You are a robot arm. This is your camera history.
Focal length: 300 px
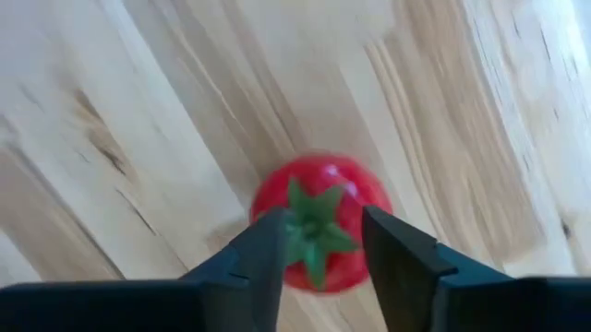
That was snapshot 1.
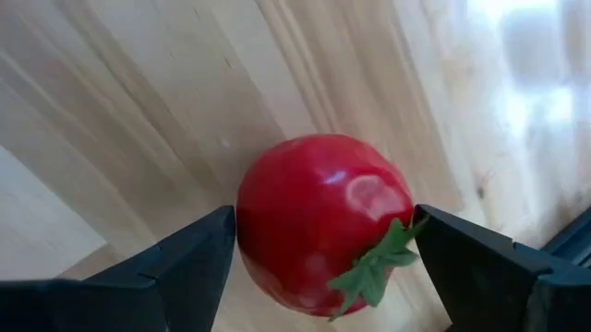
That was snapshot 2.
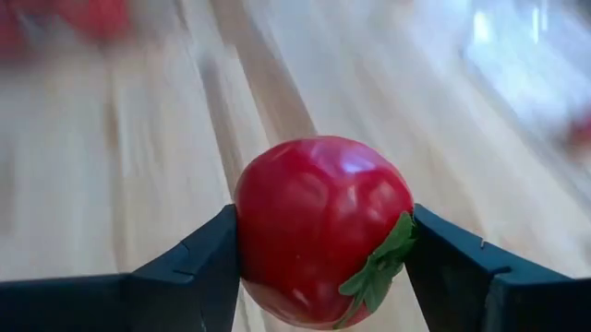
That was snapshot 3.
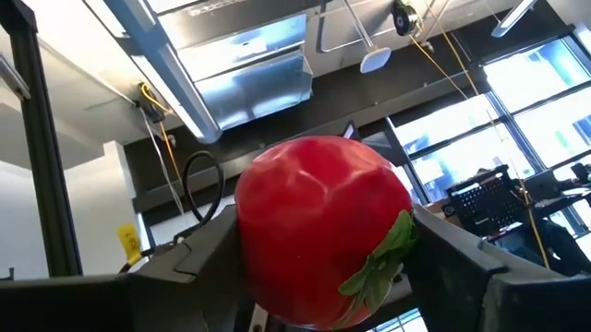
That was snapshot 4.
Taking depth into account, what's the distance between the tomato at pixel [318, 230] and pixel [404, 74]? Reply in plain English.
It comes to 4298 millimetres.

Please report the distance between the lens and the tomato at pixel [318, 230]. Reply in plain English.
82 millimetres from the camera.

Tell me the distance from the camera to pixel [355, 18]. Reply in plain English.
The camera is 3089 millimetres from pixel [355, 18].

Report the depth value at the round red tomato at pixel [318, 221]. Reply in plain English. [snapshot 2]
Estimated at 91 millimetres.

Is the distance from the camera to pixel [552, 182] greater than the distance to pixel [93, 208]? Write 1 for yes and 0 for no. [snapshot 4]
0

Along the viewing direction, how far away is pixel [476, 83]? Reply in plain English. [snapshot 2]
171 millimetres.

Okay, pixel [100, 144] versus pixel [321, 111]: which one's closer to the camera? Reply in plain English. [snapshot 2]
Pixel [100, 144] is in front.

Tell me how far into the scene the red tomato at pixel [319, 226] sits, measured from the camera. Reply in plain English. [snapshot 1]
118 millimetres, roughly.

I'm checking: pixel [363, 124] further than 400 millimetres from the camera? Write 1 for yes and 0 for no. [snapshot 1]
0

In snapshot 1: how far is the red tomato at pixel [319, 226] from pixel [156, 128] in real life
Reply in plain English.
About 116 millimetres.

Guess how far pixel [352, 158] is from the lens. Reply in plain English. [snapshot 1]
It's about 183 millimetres away.

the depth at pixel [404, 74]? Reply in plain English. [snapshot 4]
3960 millimetres, roughly.

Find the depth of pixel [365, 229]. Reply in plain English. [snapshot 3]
Somewhere near 84 millimetres.

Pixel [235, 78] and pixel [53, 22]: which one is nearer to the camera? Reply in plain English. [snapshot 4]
Closer: pixel [53, 22]

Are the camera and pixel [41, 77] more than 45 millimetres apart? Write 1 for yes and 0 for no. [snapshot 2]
1

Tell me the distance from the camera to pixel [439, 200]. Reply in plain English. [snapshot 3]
That's 233 millimetres.

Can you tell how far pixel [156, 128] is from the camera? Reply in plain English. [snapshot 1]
I'd estimate 173 millimetres.

